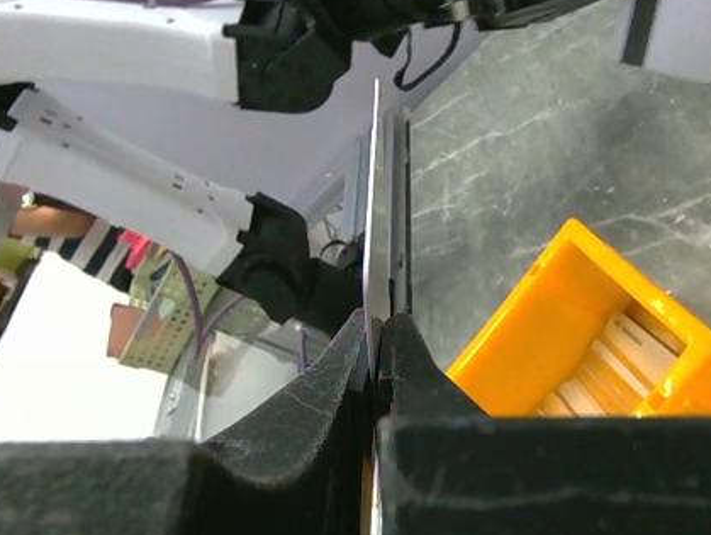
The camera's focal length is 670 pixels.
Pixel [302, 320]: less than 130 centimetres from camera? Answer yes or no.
yes

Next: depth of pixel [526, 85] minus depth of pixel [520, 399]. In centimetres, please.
20.2 centimetres

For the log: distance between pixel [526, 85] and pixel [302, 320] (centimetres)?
29.6 centimetres

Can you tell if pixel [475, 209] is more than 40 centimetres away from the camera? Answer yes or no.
yes

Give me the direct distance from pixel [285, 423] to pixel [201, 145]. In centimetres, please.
84.6 centimetres

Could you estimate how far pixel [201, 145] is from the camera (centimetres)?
89.2 centimetres

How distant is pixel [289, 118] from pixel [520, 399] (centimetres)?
56.3 centimetres

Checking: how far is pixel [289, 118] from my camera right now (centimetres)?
85.0 centimetres

